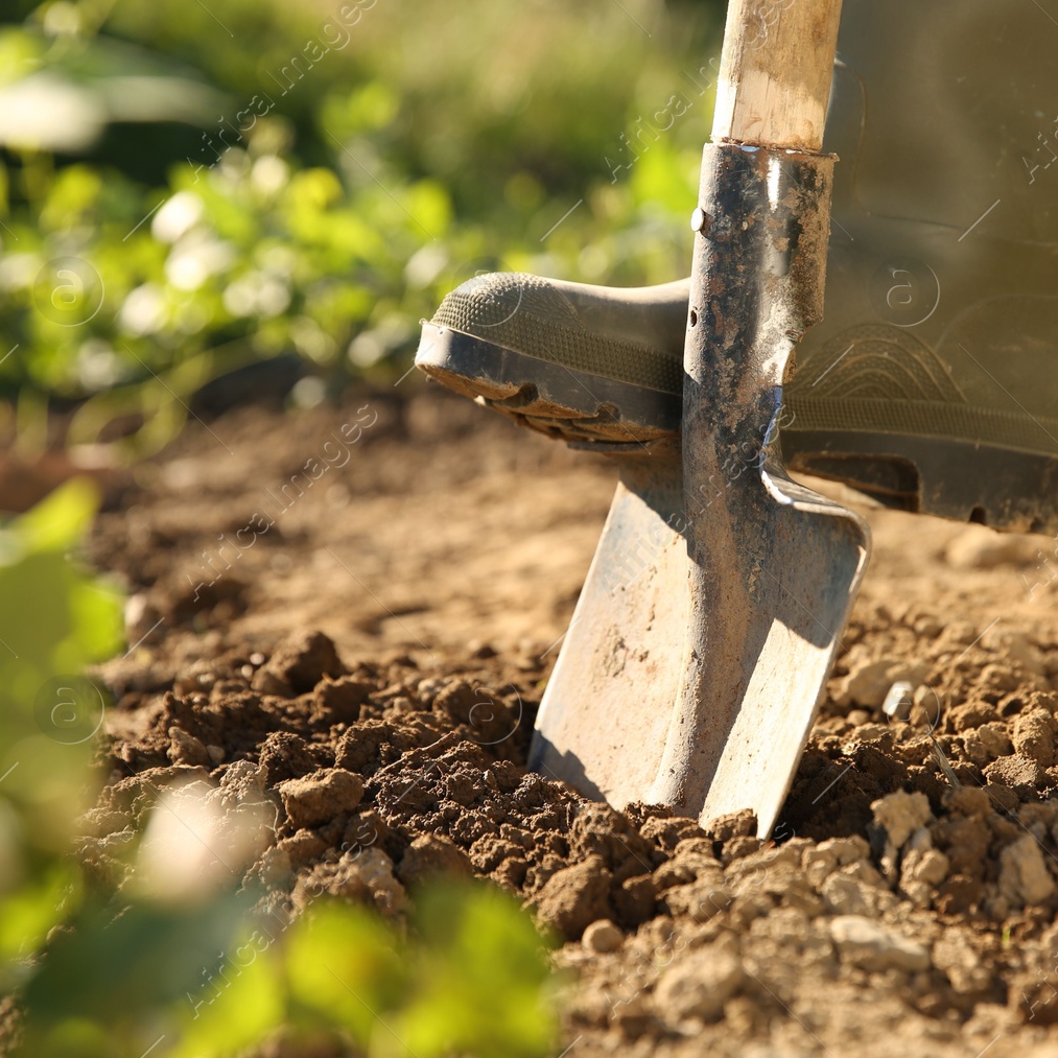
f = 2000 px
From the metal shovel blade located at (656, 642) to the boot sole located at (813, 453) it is 4.4 in.
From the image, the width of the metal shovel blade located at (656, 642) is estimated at 6.4 in.
